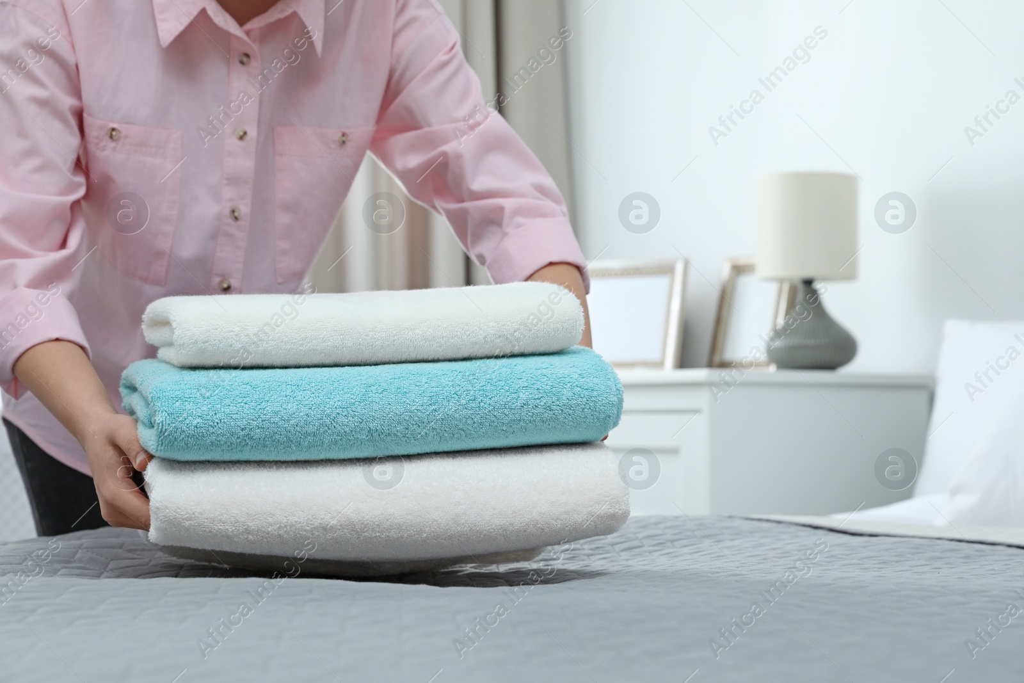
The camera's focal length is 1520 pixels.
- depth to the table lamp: 2.7 meters
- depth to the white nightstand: 2.7 meters
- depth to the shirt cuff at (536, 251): 1.4 meters
